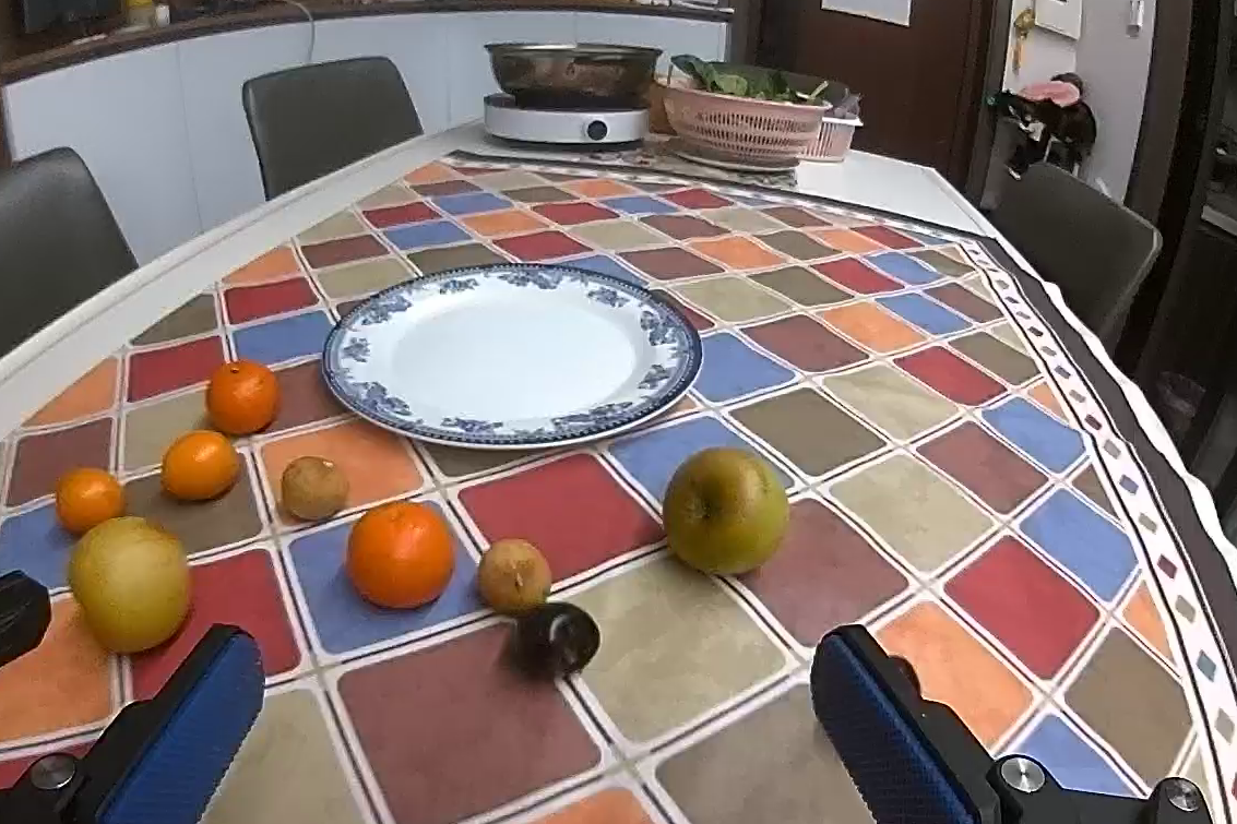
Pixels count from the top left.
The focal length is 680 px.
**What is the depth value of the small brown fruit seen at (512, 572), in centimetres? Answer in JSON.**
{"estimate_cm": 22.9}

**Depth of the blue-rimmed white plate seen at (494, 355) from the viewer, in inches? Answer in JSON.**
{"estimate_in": 15.5}

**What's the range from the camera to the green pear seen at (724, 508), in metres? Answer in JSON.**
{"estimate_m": 0.234}

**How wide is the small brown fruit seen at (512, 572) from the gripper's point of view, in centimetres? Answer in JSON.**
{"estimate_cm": 2.6}

